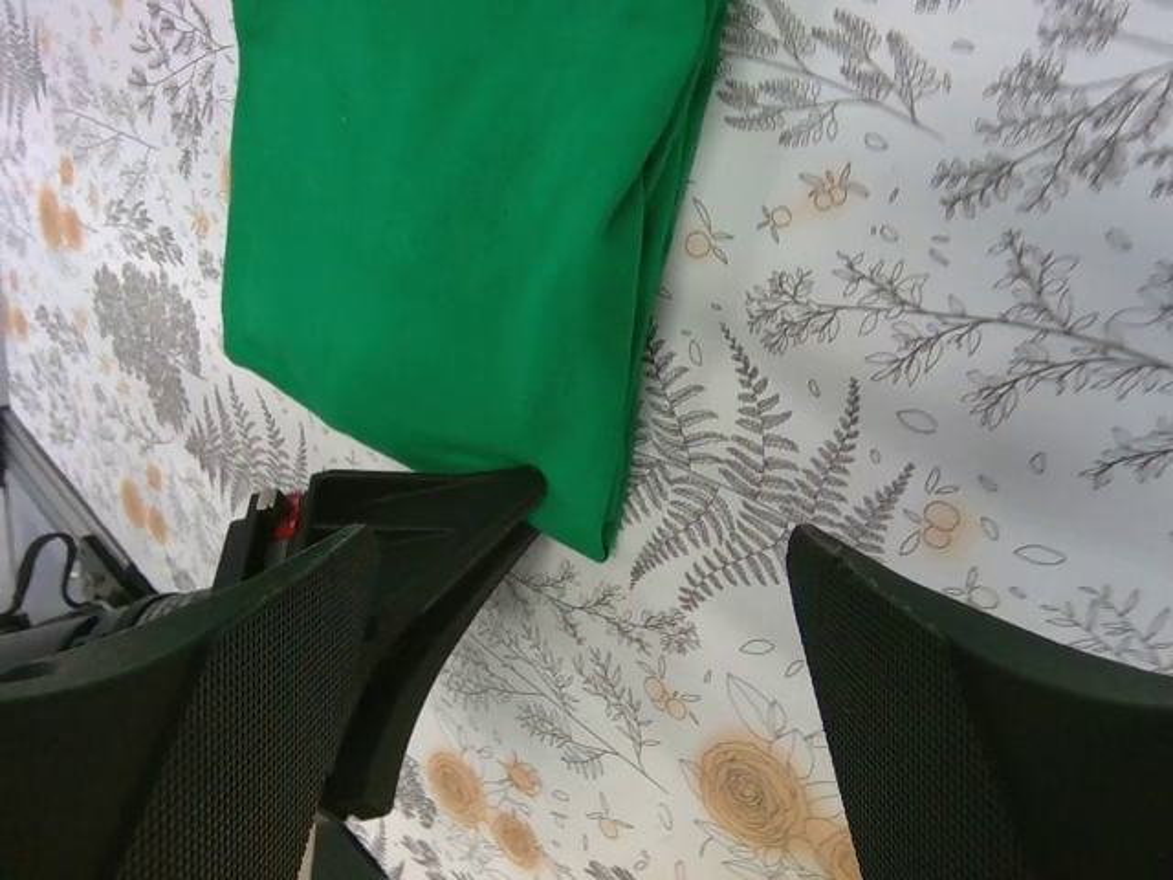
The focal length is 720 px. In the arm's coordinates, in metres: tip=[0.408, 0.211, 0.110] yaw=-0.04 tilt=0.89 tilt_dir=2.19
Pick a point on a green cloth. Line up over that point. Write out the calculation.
Green cloth: pixel (462, 169)
Spot straight below the gripper: (768, 458)
Offset right in the picture ≈ -0.101 m
Offset up in the picture ≈ 0.091 m
Picture right, in the arm's axes = (cos(yaw), sin(yaw)) = (cos(-0.04), sin(-0.04)) = (0.999, -0.040)
Picture up, in the arm's axes = (-sin(yaw), cos(yaw)) = (0.040, 0.999)
Move = offset right × picture right + offset up × picture up = -0.101 × (0.999, -0.040) + 0.091 × (0.040, 0.999) = (-0.097, 0.095) m
New position = tip + move = (0.408, 0.211) + (-0.097, 0.095) = (0.311, 0.306) m
Distance to move = √((-0.097)² + 0.095²) = 0.136 m
Lined up already (within 0.02 m)? 0.136 ≥ 0.02, so no
